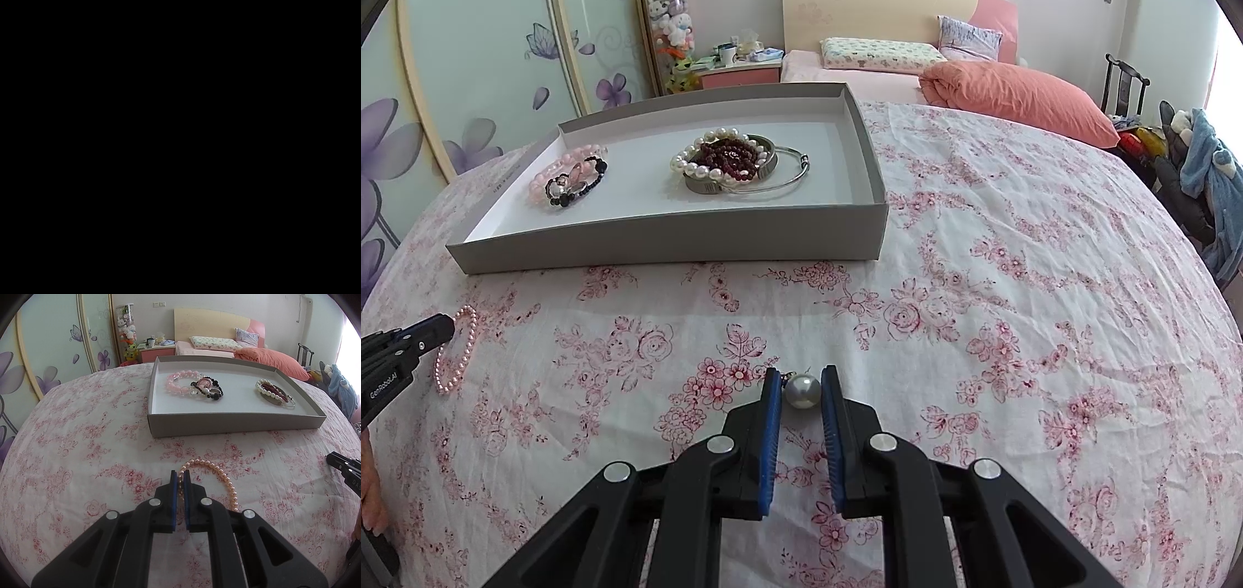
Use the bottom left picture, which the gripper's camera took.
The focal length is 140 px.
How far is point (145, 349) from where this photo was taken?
1.48 m

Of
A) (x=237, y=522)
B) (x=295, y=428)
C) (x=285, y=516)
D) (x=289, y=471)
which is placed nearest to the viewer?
(x=237, y=522)

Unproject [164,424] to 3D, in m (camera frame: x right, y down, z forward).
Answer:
(-0.016, -0.018, 0.141)

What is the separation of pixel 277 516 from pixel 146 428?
0.18 meters

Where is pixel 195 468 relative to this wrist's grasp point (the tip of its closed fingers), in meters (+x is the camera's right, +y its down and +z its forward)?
(0.016, -0.008, 0.004)

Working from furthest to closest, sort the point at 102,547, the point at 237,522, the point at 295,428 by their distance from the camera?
the point at 295,428 → the point at 237,522 → the point at 102,547

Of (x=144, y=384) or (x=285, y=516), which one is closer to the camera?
(x=285, y=516)

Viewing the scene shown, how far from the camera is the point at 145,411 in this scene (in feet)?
0.62

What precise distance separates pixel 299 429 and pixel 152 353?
186.0 centimetres

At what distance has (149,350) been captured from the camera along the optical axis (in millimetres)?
1494

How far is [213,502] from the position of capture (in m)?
0.07

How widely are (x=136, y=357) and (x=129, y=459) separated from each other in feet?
6.55

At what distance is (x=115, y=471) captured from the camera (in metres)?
0.13

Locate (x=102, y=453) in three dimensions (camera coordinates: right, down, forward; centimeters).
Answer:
(-9.1, 1.4, 14.4)

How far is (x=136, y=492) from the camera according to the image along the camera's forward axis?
0.12 metres

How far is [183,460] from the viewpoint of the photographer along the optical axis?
0.14m

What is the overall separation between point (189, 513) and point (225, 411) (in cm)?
15.8

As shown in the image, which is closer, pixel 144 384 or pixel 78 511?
pixel 78 511

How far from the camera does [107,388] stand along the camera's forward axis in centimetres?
24.4

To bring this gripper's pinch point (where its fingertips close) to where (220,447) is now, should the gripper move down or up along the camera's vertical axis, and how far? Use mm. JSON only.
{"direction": "up", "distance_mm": 29}

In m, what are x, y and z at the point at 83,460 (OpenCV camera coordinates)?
(-0.118, 0.023, 0.138)

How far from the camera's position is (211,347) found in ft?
4.54

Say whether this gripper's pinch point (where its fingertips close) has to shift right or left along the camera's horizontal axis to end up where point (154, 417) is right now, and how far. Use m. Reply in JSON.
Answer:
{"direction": "left", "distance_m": 0.025}

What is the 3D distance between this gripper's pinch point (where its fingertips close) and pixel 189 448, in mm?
35

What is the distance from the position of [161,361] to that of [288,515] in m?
0.34

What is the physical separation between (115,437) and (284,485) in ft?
0.69

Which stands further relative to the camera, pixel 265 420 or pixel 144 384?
pixel 144 384
